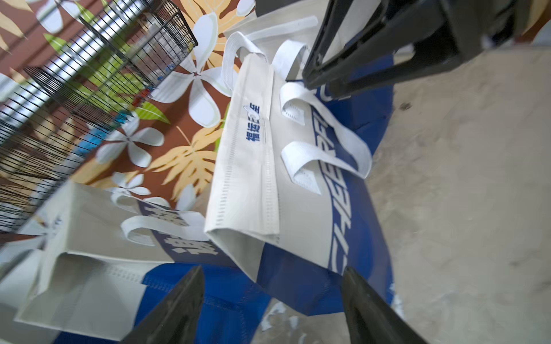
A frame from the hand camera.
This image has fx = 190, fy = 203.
[request] Gripper needs to go left or right to reach the bag at <291, 219>?
[reply] Right.
[request] To get the bag at <291, 219> straight ahead of the gripper, up or down in its camera view?
[reply] Up.
